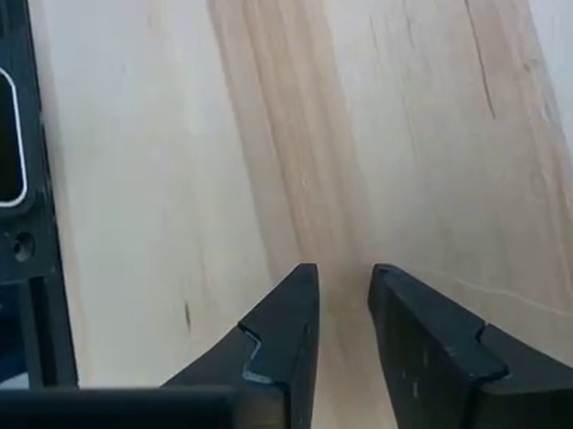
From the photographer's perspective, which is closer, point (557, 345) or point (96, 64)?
point (557, 345)

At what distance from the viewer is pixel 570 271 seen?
0.09 m

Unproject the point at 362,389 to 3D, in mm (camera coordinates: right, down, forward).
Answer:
(17, 40, 108)

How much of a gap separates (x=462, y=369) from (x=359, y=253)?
4.7 centimetres

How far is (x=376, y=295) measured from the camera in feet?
0.33

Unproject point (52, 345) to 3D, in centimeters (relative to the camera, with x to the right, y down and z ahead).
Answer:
(-6.6, 3.7, 13.9)

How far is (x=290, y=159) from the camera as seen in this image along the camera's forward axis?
0.377 ft

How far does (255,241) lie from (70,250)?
0.190 feet

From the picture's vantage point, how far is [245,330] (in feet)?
0.24

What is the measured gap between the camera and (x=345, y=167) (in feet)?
0.36

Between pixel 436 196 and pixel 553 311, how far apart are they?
0.107ft

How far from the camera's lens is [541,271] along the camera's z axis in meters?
0.09

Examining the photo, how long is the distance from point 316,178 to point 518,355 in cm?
6.1

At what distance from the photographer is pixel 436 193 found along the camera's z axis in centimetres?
10.2

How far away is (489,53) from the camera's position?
98mm

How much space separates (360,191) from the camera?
108 mm

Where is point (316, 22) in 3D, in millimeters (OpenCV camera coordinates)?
(7, -46, 113)

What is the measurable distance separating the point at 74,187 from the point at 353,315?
87 mm

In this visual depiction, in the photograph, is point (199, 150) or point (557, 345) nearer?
point (557, 345)

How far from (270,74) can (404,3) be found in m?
0.04
